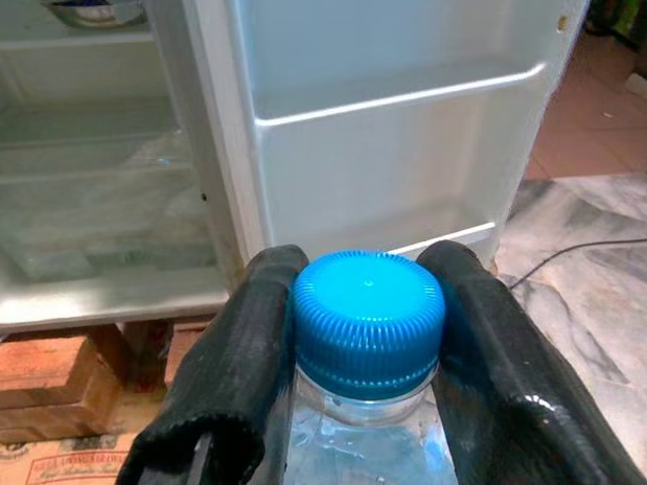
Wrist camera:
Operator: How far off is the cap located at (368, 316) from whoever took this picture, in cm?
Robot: Approximately 7.0 centimeters
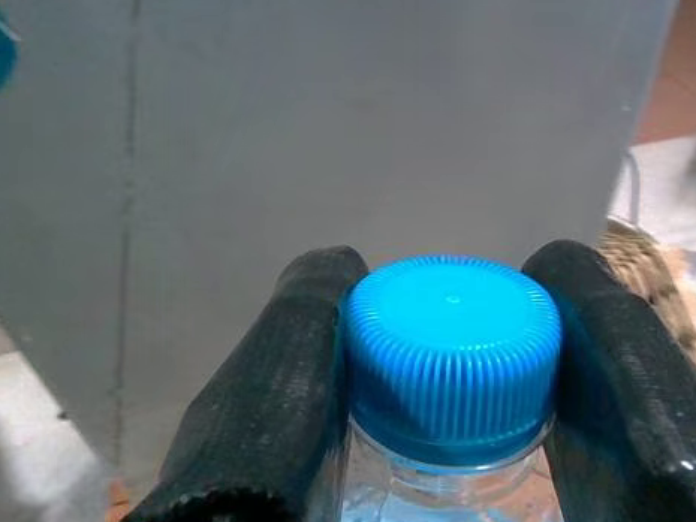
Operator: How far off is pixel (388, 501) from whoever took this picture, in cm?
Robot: Approximately 8.5 centimeters
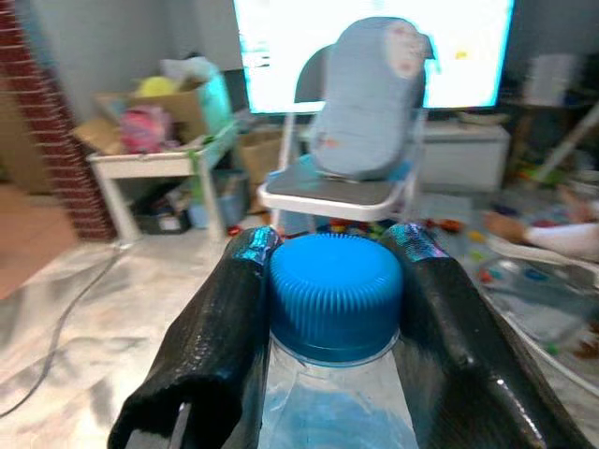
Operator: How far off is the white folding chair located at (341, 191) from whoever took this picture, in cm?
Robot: Approximately 100.1 centimeters
